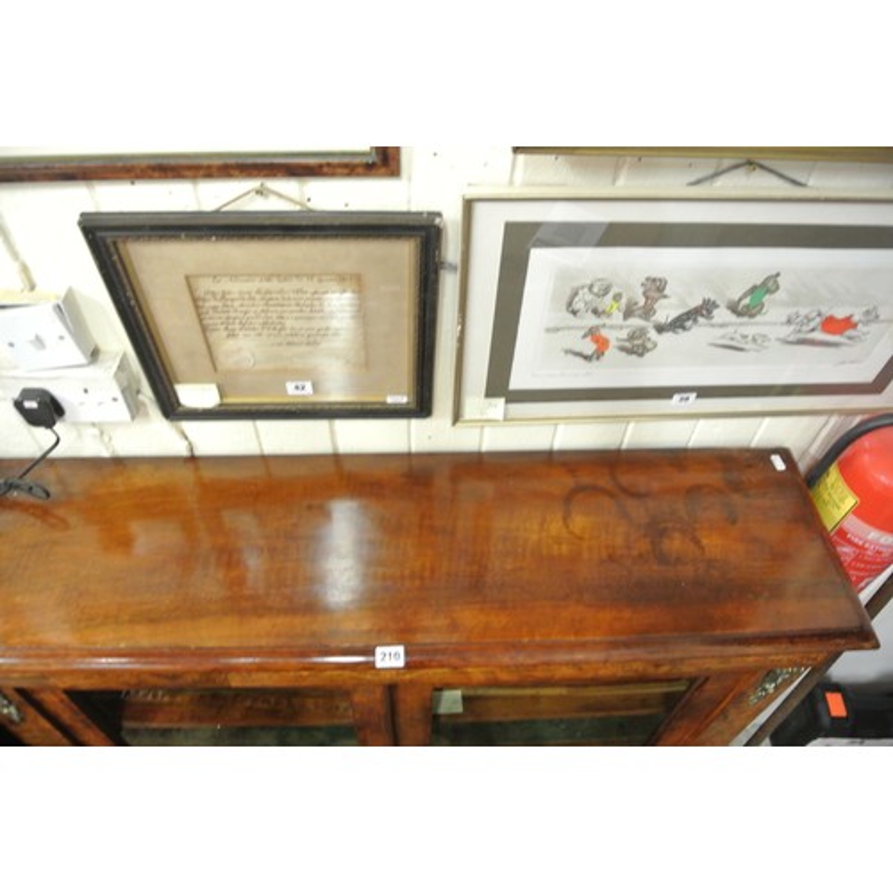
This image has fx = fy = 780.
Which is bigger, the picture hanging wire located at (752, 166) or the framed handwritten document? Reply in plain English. In real life, the framed handwritten document.
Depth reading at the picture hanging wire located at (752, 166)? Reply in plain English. Somewhere near 99.5 centimeters.
